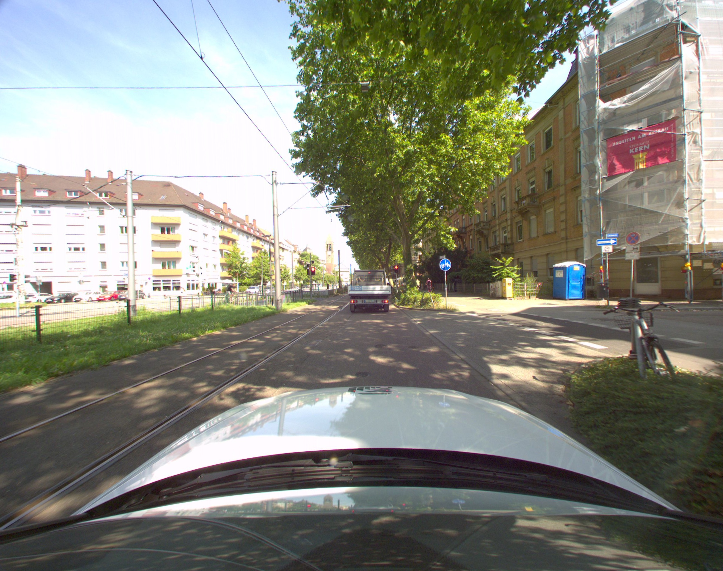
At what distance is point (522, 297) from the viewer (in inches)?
673

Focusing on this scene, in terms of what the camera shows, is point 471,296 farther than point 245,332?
Yes

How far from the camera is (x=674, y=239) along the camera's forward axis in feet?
48.3

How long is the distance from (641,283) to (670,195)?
5.01 meters

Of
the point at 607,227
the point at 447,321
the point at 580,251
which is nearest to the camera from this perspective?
the point at 447,321

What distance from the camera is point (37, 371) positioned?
4.79 meters

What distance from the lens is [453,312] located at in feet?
41.1

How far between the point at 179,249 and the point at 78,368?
4917cm

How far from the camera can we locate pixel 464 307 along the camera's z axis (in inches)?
591

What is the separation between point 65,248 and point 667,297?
69.9 m

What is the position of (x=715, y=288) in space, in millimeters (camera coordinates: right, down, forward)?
(18737, 274, 14513)

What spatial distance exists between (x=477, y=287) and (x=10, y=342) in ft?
92.5

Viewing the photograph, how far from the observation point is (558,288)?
54.6 feet

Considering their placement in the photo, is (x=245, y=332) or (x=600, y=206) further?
(x=600, y=206)

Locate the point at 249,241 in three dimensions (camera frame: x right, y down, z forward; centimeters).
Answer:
(-3127, -1119, 7217)

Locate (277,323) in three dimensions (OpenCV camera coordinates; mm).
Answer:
(-3489, 1549, 10661)

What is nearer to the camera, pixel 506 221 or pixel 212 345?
pixel 212 345

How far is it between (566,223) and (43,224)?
226 ft

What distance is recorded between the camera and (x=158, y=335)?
7764 mm

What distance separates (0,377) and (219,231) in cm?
5952

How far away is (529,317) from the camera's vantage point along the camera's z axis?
32.9 ft

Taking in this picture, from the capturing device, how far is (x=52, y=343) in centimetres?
738

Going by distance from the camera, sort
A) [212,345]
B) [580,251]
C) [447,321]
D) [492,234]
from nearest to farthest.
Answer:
[212,345] < [447,321] < [580,251] < [492,234]
